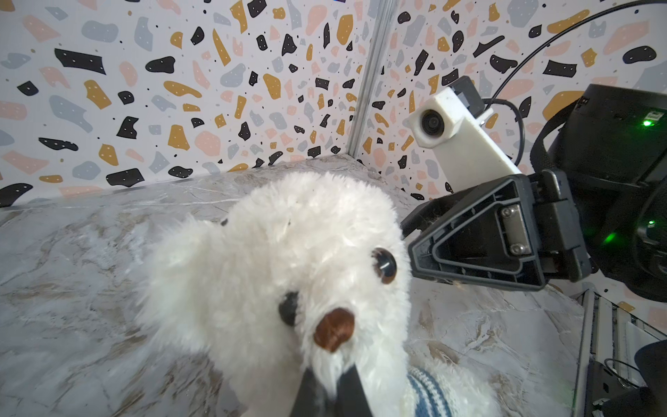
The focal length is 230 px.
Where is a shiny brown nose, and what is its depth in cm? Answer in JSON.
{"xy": [334, 330], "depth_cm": 8.3}
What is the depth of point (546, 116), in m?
0.52
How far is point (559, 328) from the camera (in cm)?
42.0
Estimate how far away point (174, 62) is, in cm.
44.6
